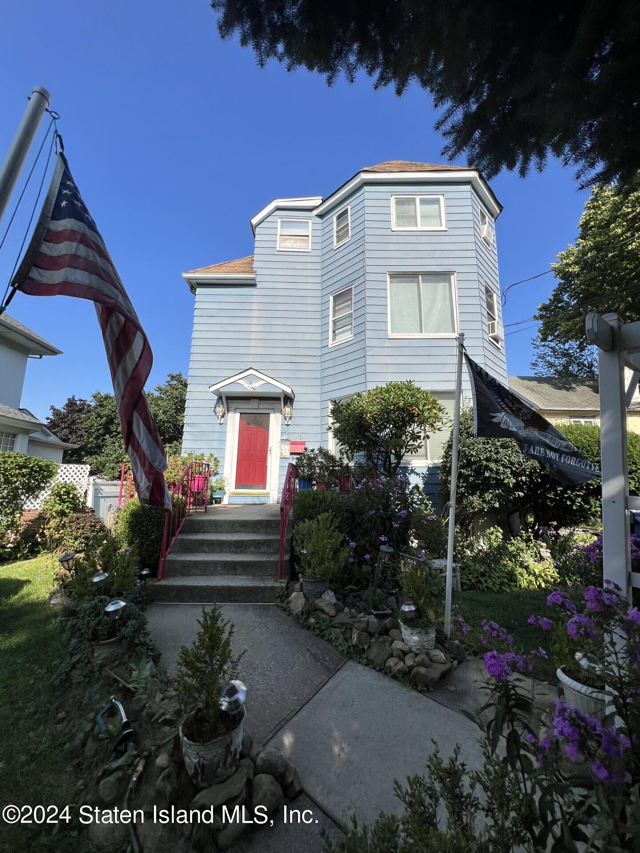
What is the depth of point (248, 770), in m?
2.039
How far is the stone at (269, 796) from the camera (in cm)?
194.8
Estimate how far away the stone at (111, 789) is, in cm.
198.2
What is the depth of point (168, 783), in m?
1.903
